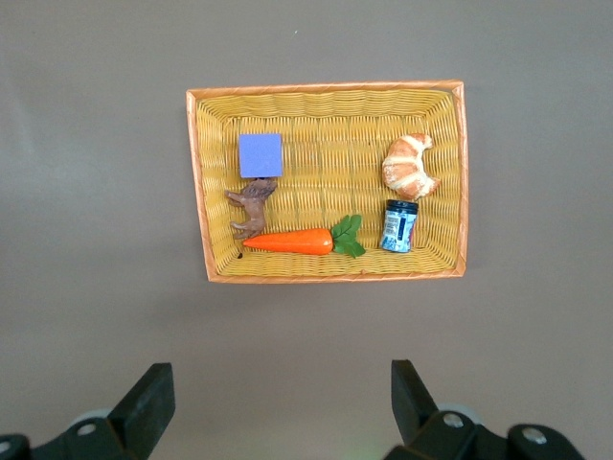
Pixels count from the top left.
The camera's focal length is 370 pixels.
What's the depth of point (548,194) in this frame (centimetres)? About 59.7 centimeters
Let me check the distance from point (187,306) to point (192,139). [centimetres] About 28.4 centimeters
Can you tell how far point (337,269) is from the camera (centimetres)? About 58.4 centimeters
